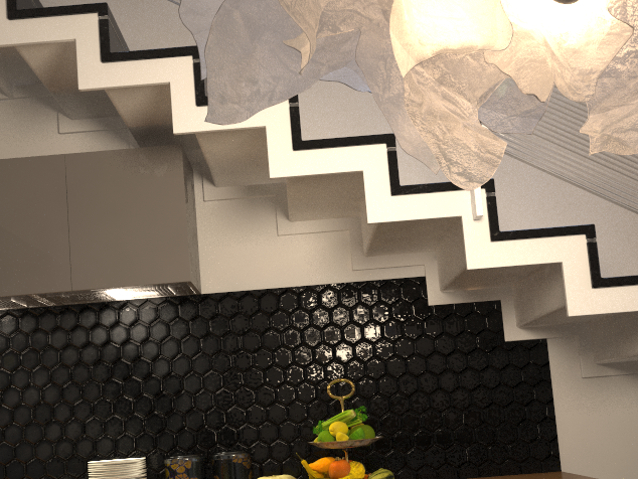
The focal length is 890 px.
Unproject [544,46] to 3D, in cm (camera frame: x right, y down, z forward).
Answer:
(31, -26, 128)

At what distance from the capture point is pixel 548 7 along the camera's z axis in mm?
1247

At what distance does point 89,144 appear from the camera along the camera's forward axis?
3771 mm

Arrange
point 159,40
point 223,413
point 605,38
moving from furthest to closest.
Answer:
point 159,40
point 223,413
point 605,38

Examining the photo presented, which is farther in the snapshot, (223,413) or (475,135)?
(223,413)

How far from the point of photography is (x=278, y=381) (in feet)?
11.7

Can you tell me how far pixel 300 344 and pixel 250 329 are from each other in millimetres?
214

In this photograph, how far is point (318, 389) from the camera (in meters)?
3.56

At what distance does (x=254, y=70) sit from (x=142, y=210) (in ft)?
6.76

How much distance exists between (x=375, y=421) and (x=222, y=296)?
0.80 m

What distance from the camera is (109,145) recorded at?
3.77m

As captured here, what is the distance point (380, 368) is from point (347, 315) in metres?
0.25

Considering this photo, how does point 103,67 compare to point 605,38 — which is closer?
point 605,38

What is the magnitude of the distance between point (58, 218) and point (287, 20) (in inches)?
87.5

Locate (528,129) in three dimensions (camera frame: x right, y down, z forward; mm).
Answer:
(359, -187, 1569)

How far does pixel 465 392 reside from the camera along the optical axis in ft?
11.7

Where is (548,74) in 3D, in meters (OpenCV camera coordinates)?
(0.31, -0.22, 1.26)

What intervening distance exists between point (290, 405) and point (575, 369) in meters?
1.16

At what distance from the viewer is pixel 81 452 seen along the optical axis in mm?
3497

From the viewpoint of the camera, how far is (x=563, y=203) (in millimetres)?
3750

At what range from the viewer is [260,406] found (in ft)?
11.6

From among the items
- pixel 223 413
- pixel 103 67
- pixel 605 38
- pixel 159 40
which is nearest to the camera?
pixel 605 38
